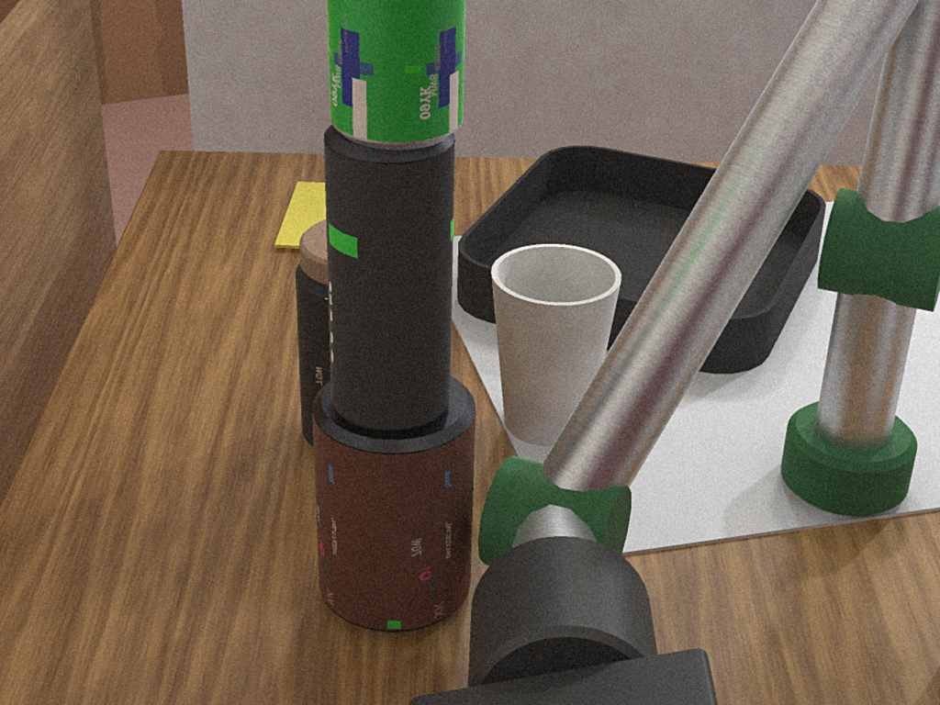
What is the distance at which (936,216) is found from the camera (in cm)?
71.3

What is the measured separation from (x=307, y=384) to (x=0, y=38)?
340 millimetres

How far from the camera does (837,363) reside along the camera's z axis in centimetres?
76.0

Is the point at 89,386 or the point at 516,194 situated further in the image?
the point at 516,194

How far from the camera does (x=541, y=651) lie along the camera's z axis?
0.546 metres

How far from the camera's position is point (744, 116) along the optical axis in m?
1.367

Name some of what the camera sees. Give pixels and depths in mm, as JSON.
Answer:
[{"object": "cup", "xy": [550, 333], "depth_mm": 786}]

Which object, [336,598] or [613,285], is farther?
[613,285]

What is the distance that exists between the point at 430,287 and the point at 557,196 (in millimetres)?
507

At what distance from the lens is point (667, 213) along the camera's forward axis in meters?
1.088

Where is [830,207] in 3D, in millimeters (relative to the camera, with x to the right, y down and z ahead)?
(269, -108, 1110)

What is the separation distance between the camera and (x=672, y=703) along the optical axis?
1.685ft

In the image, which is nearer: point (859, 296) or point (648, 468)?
point (859, 296)

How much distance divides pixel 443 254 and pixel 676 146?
808mm

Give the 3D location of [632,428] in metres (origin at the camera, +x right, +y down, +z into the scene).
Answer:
(0.073, 0.034, 0.666)

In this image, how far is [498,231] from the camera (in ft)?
3.366

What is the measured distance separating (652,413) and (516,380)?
15.9 centimetres

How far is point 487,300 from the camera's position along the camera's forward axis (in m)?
0.944
